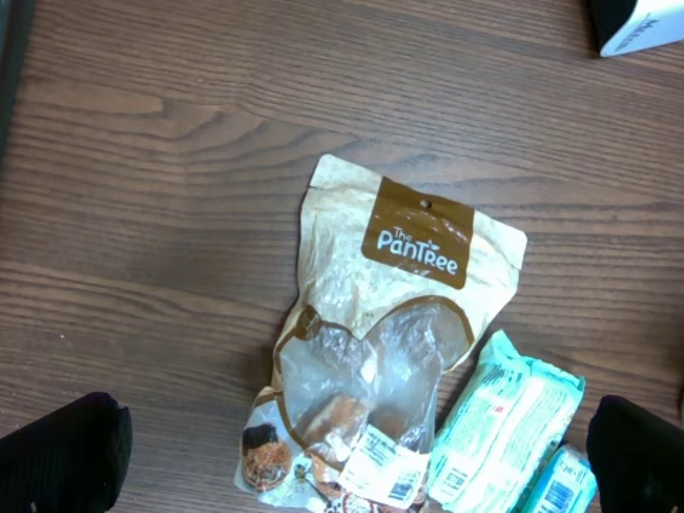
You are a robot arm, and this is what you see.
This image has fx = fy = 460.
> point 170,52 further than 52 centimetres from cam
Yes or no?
no
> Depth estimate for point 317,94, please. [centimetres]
31.3 centimetres
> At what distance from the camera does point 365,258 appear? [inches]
11.1 inches
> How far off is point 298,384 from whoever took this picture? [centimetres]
29.2 centimetres
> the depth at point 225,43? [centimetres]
30.8 centimetres
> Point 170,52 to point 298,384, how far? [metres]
0.232 metres
